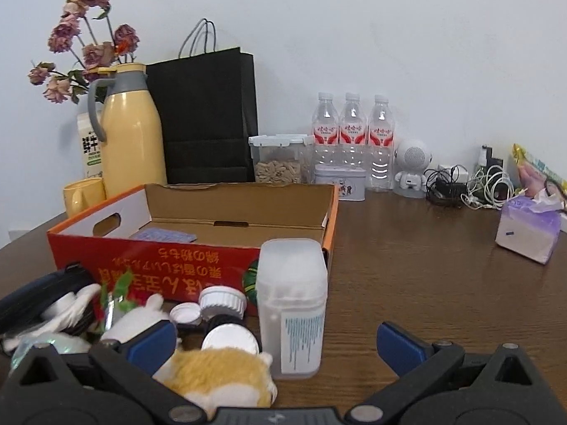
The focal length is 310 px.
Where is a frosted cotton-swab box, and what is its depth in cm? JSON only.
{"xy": [292, 307], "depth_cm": 17.9}
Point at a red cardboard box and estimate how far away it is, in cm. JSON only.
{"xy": [193, 265], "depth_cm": 26.0}
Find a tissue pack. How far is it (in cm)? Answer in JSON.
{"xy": [528, 228], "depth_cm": 34.5}
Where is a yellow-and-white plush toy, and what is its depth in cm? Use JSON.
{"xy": [220, 373], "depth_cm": 14.9}
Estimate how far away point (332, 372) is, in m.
0.212
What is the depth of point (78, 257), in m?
0.295
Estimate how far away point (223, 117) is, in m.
0.599
